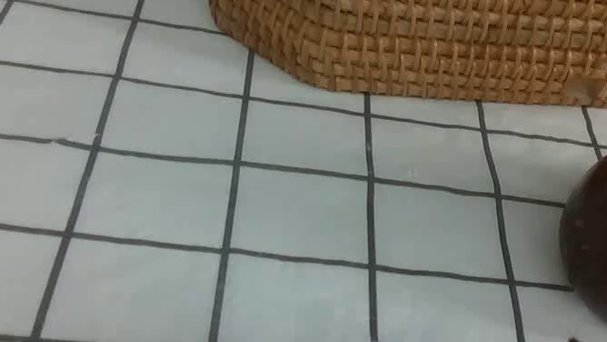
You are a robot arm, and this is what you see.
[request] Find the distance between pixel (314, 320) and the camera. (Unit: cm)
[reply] 25.5 centimetres
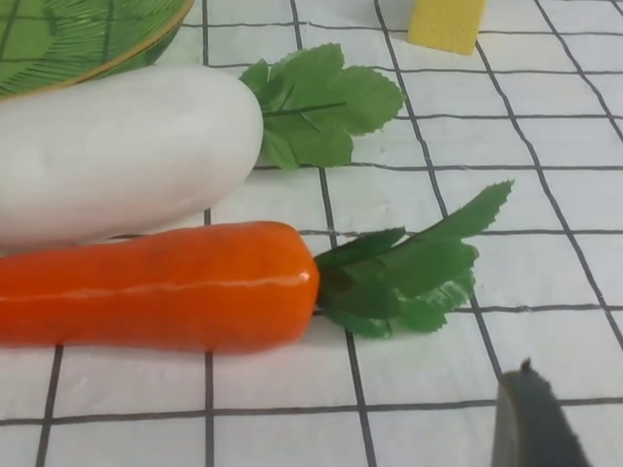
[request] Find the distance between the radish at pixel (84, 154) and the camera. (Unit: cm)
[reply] 26.8 centimetres
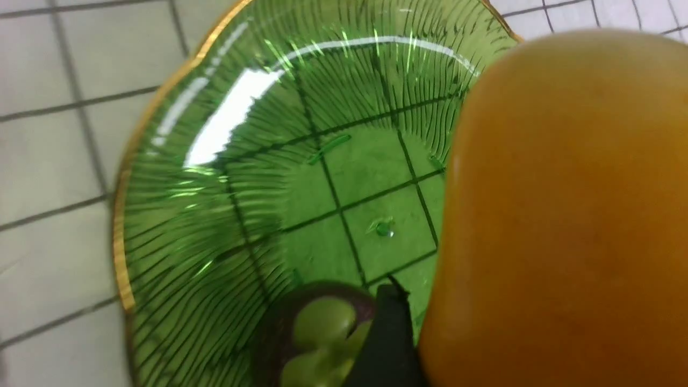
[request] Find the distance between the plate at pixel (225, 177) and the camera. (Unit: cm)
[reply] 22.7 centimetres
